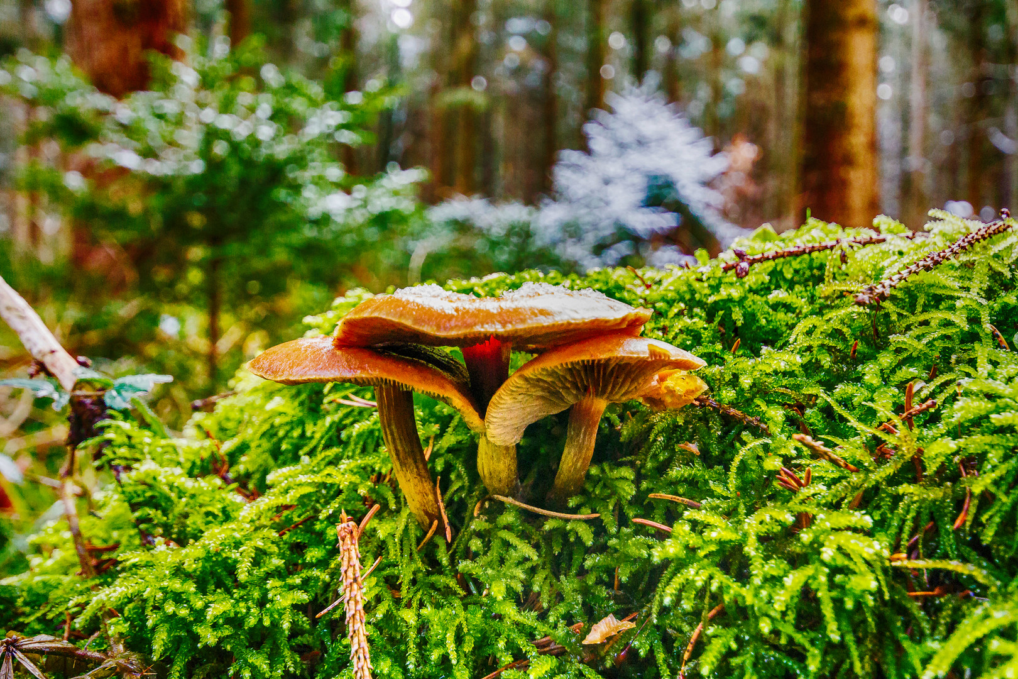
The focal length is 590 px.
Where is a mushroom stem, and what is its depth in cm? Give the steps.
Pixel: (406, 452)
Opposite edges: (387, 386), (428, 525)
Size in pixels = √((428 - 387)² + (525 - 386)²) = 145 px
Physical size ≈ 2.8 cm
Distance from the camera = focal length · physical size / size in pixels = 590 · 2.8 / 145 = 11.4 cm
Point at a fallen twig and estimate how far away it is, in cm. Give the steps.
Pixel: (804, 251)
Opposite edges: (721, 269), (924, 234)
Size in pixels = √((924 - 721)² + (269 - 234)²) = 206 px
Physical size ≈ 4.8 cm
Distance from the camera = focal length · physical size / size in pixels = 590 · 4.8 / 206 = 13.7 cm
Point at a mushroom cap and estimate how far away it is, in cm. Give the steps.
Pixel: (489, 319)
Opposite edges: (336, 328), (648, 312)
Size in pixels = √((648 - 336)² + (328 - 312)²) = 312 px
Physical size ≈ 4.7 cm
Distance from the camera = focal length · physical size / size in pixels = 590 · 4.7 / 312 = 8.9 cm
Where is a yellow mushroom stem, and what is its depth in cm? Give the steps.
Pixel: (482, 389)
Opposite edges: (484, 342), (501, 493)
Size in pixels = √((501 - 484)² + (493 - 342)²) = 152 px
Physical size ≈ 2.9 cm
Distance from the camera = focal length · physical size / size in pixels = 590 · 2.9 / 152 = 11.3 cm
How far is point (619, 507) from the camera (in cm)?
12.4
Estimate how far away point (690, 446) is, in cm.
12.3
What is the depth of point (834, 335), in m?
0.130
